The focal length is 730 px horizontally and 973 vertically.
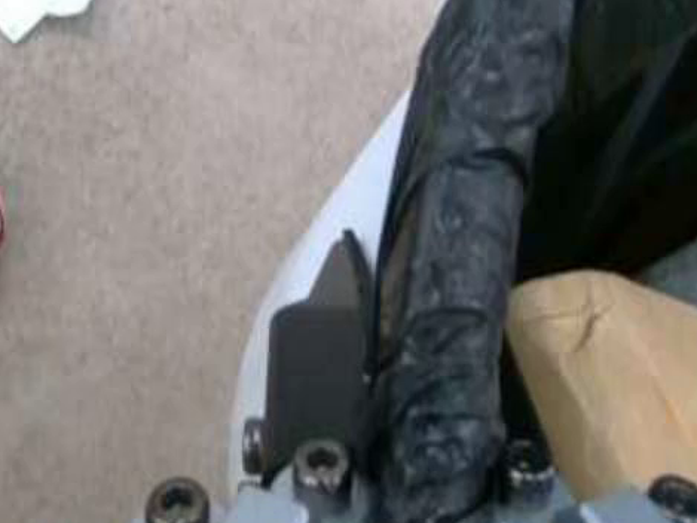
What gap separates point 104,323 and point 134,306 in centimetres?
2.1

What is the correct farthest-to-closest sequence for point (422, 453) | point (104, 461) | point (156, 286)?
1. point (156, 286)
2. point (104, 461)
3. point (422, 453)

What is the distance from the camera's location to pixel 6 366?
1.439ft

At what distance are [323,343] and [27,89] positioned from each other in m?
0.479

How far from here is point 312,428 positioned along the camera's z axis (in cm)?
10.4

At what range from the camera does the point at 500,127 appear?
112 mm

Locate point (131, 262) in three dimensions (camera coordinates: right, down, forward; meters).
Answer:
(-0.149, 0.001, 0.490)

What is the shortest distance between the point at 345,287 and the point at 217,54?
48.7 cm

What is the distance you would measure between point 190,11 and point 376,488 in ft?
1.765

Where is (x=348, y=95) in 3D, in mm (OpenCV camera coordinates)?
(-1, -102, 607)

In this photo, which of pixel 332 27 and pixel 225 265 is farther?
pixel 332 27

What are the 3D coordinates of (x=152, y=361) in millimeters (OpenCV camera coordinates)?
(-129, 49, 468)

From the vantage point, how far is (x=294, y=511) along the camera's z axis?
0.282 feet

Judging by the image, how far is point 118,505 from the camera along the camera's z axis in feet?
1.403

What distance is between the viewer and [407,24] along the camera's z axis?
65.7 cm

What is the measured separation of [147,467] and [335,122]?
0.850ft

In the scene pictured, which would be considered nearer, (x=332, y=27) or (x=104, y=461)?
(x=104, y=461)

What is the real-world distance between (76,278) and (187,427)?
0.107m

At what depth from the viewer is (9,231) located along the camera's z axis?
1.549ft

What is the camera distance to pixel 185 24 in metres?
0.584

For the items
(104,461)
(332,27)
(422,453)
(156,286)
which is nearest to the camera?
(422,453)

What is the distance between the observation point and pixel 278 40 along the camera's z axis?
0.607 m
